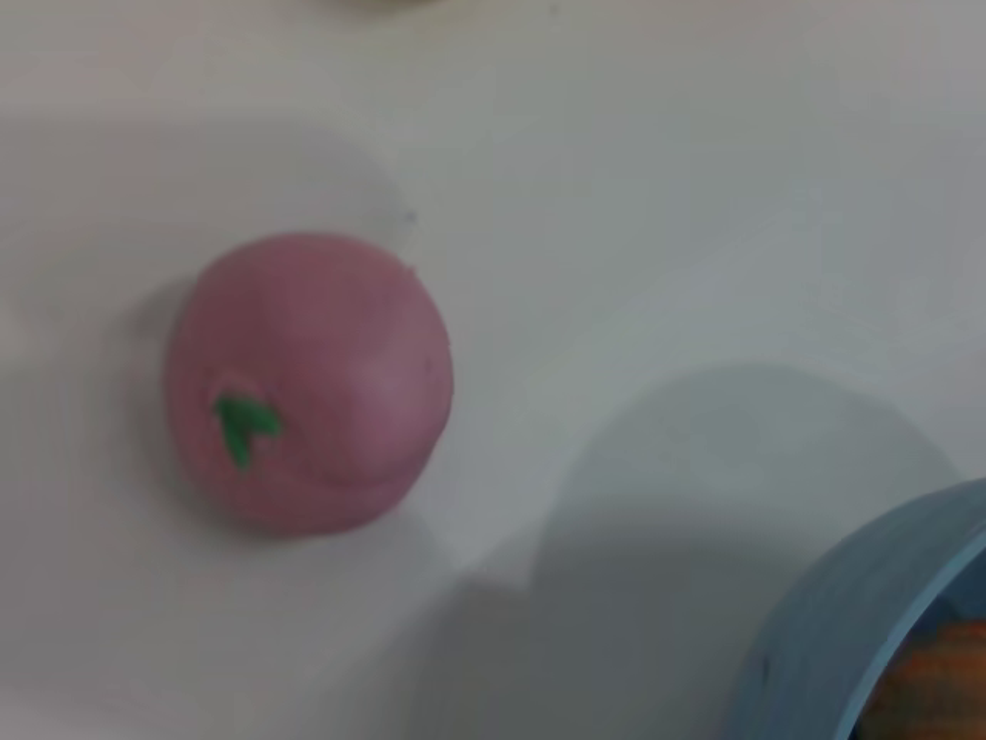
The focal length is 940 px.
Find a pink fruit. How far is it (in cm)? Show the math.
Position in the image: (310, 378)
Edges: (293, 235), (323, 534)
Apparent size = √((323 - 293)² + (534 - 235)²) = 301 px
Actual size ≈ 6.2 cm
Depth = focal length · actual size / apparent size = 940 · 6.2 / 301 = 19.4 cm
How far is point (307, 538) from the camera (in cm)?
21.7
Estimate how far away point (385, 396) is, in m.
0.181
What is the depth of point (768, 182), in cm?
27.3
